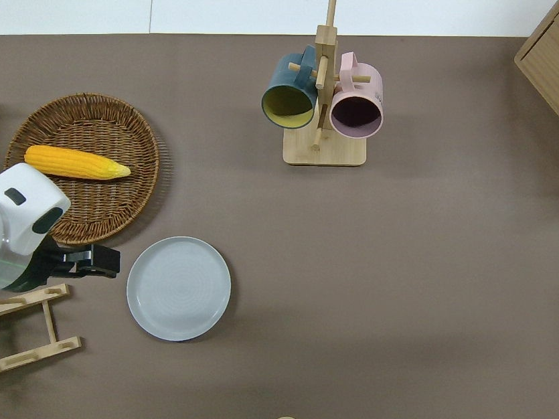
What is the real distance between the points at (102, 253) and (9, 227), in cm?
13.2
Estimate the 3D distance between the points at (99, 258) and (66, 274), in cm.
4.4
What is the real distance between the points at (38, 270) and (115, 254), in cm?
9.9
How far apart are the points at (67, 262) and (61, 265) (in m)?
0.007
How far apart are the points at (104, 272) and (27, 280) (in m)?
0.105
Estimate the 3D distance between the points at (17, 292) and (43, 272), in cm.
3.3
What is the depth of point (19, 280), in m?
0.467
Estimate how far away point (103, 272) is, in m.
0.576
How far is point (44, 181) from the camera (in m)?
0.456
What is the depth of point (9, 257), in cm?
42.5
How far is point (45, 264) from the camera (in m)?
0.489
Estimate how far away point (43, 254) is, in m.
0.486
